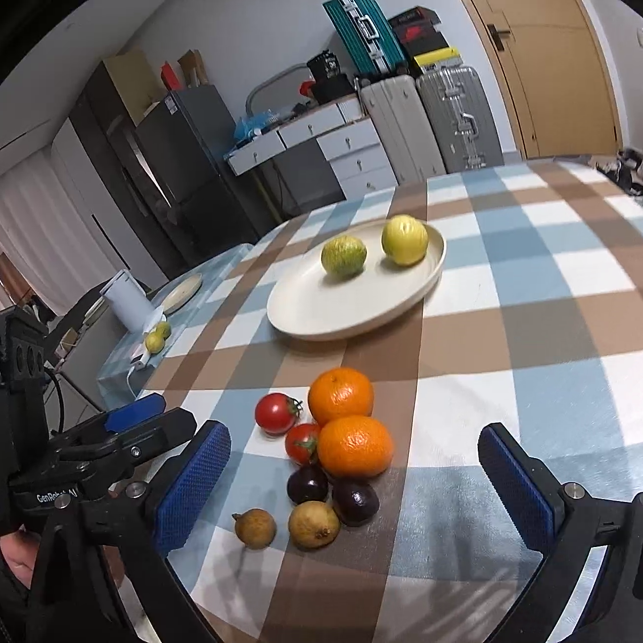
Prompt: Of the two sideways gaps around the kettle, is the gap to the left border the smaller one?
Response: yes

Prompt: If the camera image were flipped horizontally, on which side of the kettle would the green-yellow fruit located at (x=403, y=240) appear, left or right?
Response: left

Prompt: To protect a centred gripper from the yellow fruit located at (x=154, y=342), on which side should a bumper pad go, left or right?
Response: left

